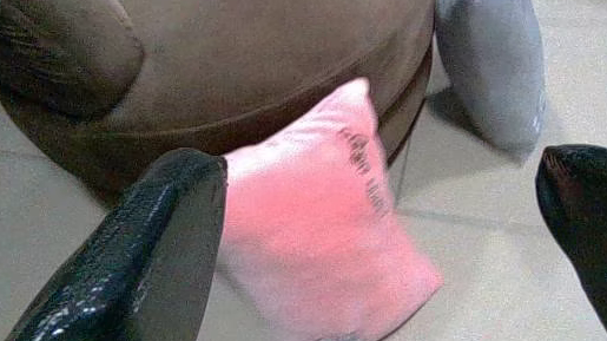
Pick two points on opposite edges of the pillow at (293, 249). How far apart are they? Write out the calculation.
Physical size ~ 21.0 cm
Edges: (236, 281), (392, 197)
Size in pixels = sqrt((392 - 236)**2 + (281 - 197)**2) = 177 px
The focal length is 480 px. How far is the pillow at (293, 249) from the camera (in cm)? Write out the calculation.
Distance from the camera = focal length * physical size / size in pixels = 480 * 21.0 / 177 = 56.9 cm
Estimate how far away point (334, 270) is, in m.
0.56
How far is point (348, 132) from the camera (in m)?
0.54
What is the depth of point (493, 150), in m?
0.88
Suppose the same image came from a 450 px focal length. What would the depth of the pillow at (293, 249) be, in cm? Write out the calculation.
Distance from the camera = focal length * physical size / size in pixels = 450 * 21.0 / 177 = 53.4 cm
